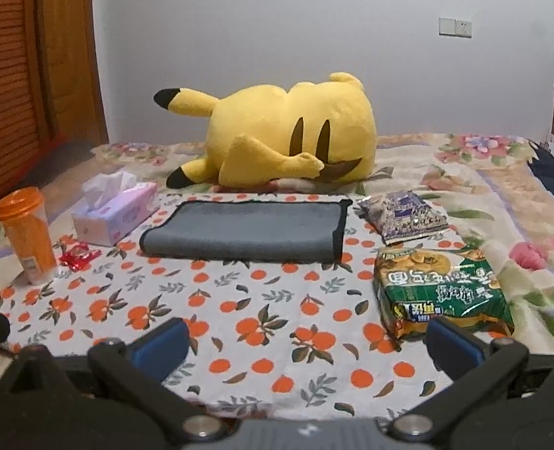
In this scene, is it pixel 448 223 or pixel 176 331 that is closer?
pixel 176 331

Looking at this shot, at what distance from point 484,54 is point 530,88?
12.49 inches

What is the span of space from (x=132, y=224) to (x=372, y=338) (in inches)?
18.27

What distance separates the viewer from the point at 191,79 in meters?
1.83

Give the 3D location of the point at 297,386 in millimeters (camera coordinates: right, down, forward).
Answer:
(16, 142, 294)

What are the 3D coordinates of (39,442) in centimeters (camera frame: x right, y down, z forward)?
(-4.2, 3.6, 4.3)

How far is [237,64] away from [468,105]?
1.22 meters

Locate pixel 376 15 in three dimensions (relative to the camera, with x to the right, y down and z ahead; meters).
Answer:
(0.461, -1.031, 1.503)

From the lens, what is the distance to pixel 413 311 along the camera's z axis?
33.0cm

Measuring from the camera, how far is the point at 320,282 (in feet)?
1.46

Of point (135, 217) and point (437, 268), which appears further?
point (135, 217)

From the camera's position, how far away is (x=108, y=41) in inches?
71.09

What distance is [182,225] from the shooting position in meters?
0.59

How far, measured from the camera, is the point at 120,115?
6.603 ft

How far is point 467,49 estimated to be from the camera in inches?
57.56

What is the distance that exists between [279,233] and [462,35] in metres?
1.60

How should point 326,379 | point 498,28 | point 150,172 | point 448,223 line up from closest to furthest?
point 326,379 → point 448,223 → point 150,172 → point 498,28

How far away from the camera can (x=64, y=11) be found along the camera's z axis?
1.48m

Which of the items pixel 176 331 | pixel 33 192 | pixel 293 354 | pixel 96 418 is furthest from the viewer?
pixel 33 192

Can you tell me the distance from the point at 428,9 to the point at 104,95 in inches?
75.11

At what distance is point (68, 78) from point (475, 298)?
2093 millimetres

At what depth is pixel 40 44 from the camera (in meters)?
0.86

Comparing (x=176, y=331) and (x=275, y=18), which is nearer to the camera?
(x=176, y=331)
